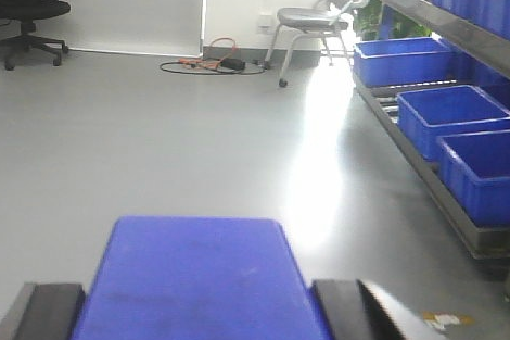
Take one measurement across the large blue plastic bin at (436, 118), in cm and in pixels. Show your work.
Actual size ≈ 35.9 cm
Opposite edges: (404, 133), (487, 96)
Size in the image = sqrt((487 - 404)^2 + (133 - 96)^2) = 91 px
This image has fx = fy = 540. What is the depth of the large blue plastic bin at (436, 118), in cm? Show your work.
Depth = focal length * actual size / size in the image = 540 * 35.9 / 91 = 213.0 cm
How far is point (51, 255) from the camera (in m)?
1.81
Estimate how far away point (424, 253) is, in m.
1.88
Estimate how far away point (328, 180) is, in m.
2.36
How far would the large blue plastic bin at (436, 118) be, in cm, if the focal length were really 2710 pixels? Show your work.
Depth = focal length * actual size / size in the image = 2710 * 35.9 / 91 = 1069.1 cm
